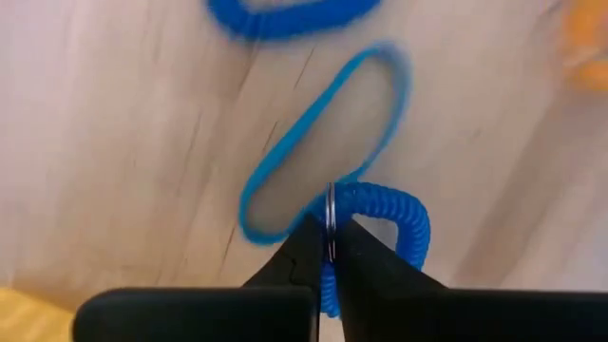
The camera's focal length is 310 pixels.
sensor-to-spot at pixel (256,193) distance: 11 centimeters
camera-nearest of the spot at pixel (349,317) and the spot at pixel (197,275): the spot at pixel (349,317)
nearer the camera, the spot at pixel (282,228) or the spot at pixel (146,68): the spot at pixel (146,68)
the spot at pixel (125,238) camera depth: 11 centimeters
depth of the spot at pixel (142,160): 10 centimeters
range the spot at pixel (142,160) to the spot at pixel (197,275): 5 centimeters
line length the spot at pixel (282,228) to the spot at pixel (125,238): 5 centimeters
